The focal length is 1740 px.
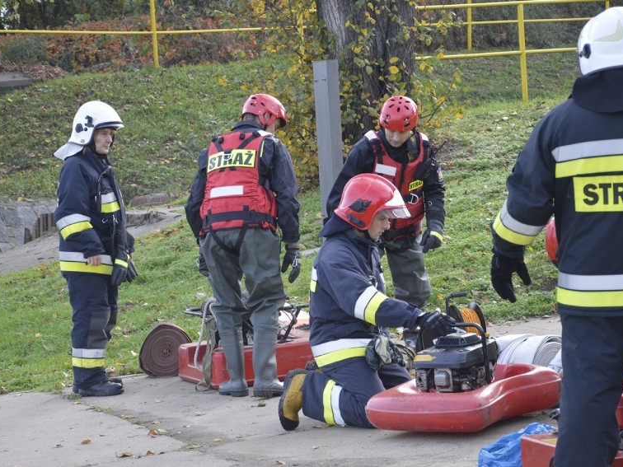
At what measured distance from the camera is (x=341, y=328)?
34.1ft

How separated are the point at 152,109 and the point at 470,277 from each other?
18.1 meters

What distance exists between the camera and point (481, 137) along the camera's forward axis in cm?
2764

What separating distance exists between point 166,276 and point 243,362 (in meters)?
9.02

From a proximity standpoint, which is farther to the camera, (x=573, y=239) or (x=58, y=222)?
(x=58, y=222)

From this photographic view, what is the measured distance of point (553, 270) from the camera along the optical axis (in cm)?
1747

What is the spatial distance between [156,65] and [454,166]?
13888 millimetres

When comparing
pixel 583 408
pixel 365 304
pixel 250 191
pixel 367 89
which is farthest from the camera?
pixel 367 89

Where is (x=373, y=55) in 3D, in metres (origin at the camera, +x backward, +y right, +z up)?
(-23.25, 0.83, 2.37)

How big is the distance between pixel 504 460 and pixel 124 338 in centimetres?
1022

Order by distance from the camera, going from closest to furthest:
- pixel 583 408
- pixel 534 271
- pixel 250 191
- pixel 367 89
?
pixel 583 408, pixel 250 191, pixel 534 271, pixel 367 89

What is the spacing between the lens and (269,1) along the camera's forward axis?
2392 cm

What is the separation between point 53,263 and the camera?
2504 cm

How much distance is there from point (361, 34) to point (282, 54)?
1.99 metres

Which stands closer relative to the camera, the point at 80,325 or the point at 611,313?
the point at 611,313

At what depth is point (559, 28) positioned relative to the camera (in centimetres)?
4363

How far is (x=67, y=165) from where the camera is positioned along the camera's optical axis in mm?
13721

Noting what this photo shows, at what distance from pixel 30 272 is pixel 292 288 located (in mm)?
6648

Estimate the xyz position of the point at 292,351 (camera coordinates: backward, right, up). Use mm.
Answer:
(-13214, -141, -894)

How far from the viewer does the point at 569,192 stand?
6.71 m

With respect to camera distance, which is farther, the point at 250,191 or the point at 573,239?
the point at 250,191

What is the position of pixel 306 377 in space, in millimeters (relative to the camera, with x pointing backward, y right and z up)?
(-10536, -32, -872)

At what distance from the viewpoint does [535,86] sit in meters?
37.6
